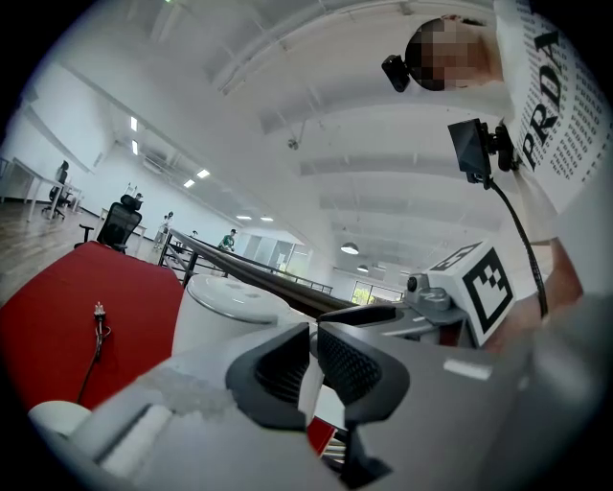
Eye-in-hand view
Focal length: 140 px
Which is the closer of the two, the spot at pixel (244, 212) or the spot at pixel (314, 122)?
The spot at pixel (314, 122)
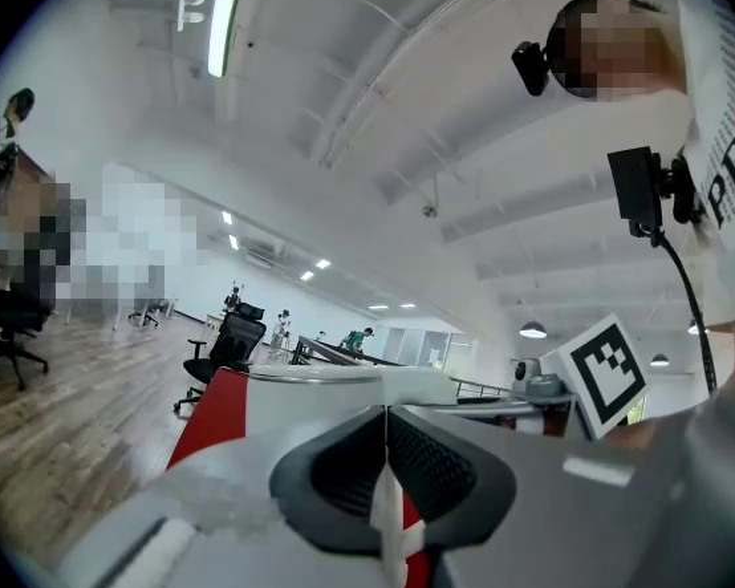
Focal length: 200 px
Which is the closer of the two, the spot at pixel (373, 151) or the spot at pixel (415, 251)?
The spot at pixel (373, 151)
